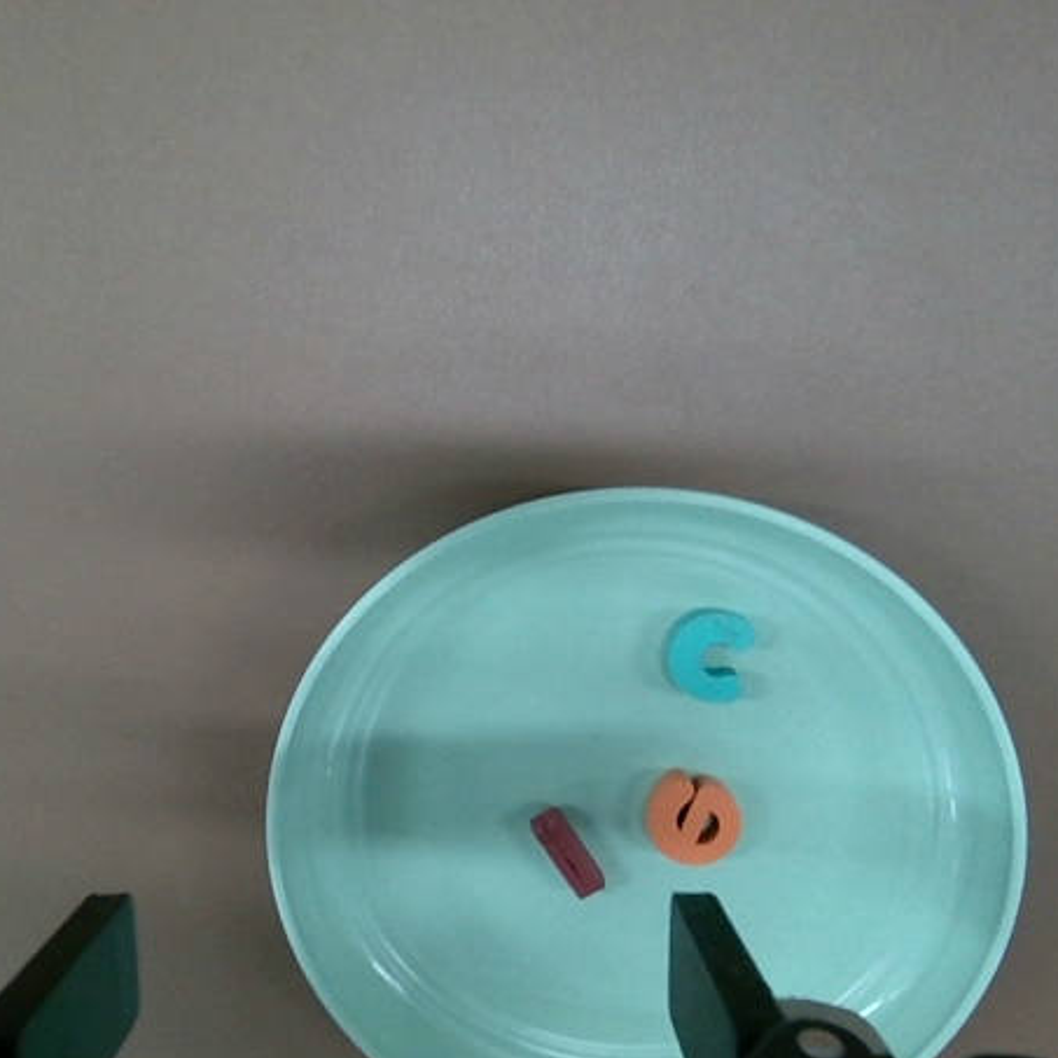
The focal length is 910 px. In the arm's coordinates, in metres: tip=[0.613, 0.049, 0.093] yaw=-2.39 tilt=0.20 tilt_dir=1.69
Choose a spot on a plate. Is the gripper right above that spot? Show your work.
Plate: at (409, 701)
Going straight down, the gripper lands at: (465, 709)
Offset right in the image ≈ -0.015 m
Offset up in the image ≈ 0.003 m
Image right, in the arm's axes = (cos(yaw), sin(yaw)) = (cos(-2.39), sin(-2.39)) = (-0.731, -0.683)
Image up, in the arm's axes = (-sin(yaw), cos(yaw)) = (0.683, -0.731)
Move = offset right * image right + offset up * image up = -0.015 * (-0.731, -0.683) + 0.003 * (0.683, -0.731) = (0.013, 0.008) m
Target = tip + move = (0.613, 0.049) + (0.013, 0.008) = (0.626, 0.057) m
Distance to move = sqrt(0.013^2 + 0.008^2) = 0.015 m
Lined up (within 0.02 m)? 0.015 < 0.02, so yes
